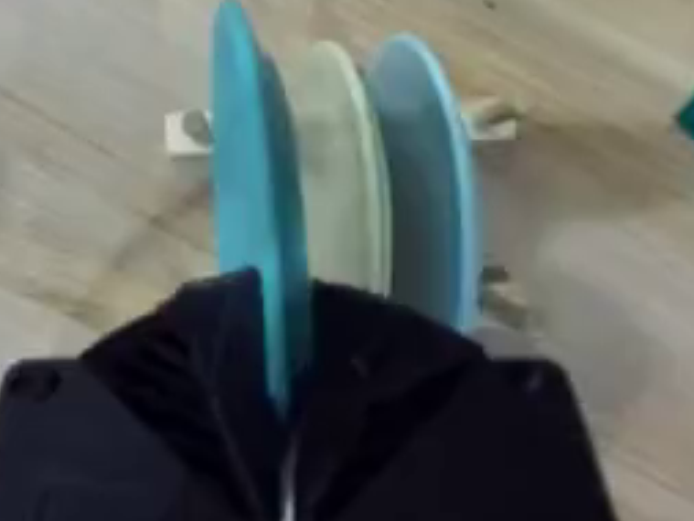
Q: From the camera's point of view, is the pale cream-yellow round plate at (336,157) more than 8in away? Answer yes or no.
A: yes
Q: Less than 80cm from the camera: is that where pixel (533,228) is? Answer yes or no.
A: yes
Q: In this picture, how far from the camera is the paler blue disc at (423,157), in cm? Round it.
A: 28
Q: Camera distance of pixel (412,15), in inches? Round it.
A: 15
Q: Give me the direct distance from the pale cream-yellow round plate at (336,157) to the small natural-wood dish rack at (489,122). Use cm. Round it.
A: 10
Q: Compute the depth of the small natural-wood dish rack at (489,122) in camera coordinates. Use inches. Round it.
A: 14
